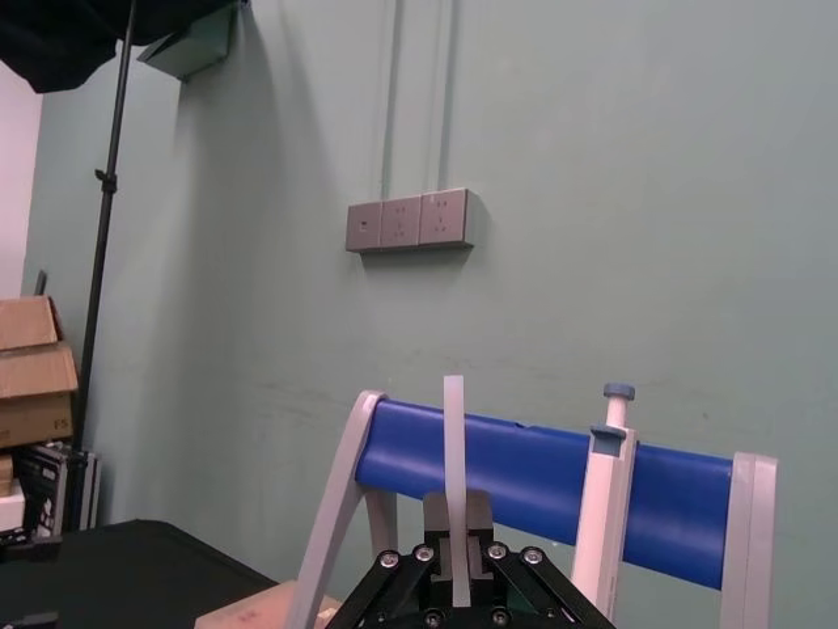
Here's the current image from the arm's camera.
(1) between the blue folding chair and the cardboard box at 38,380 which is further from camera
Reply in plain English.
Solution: The cardboard box is more distant.
